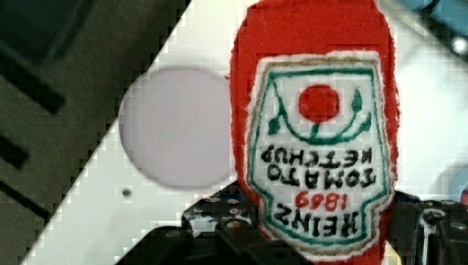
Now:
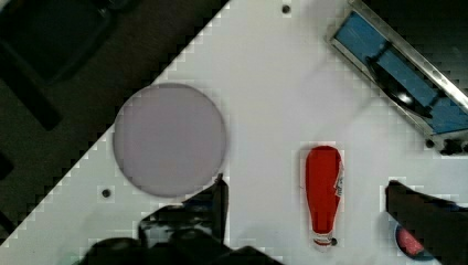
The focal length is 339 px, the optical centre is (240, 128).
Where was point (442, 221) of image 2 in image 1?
on the gripper
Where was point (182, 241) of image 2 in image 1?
on the gripper
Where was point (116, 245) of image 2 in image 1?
on the gripper
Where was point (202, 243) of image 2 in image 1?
on the gripper
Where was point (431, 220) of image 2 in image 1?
on the gripper
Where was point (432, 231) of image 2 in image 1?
on the gripper
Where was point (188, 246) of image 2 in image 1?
on the gripper
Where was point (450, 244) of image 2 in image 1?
on the gripper
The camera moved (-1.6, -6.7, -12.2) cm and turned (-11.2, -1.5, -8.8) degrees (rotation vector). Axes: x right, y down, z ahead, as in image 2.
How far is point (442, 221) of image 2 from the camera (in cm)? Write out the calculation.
In image 1: it moves with the camera, so can't triangulate
Depth by eye ≈ 12.8 cm
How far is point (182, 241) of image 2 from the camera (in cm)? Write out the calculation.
In image 1: it moves with the camera, so can't triangulate
Depth by eye ≈ 9.8 cm
